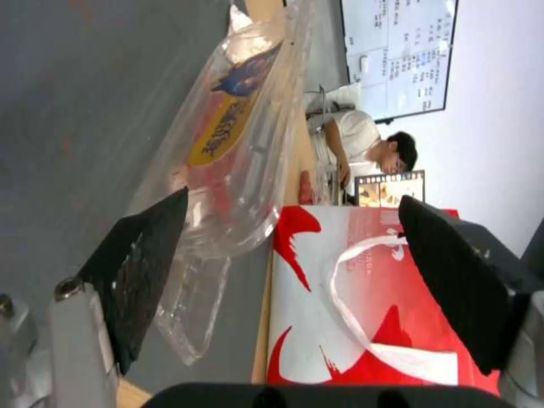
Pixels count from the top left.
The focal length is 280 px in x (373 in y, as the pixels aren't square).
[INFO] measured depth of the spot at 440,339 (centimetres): 28
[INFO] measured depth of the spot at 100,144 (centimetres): 17
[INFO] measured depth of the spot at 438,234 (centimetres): 10
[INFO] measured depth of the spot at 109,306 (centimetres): 7
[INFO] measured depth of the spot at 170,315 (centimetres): 21
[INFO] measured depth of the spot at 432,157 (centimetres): 313
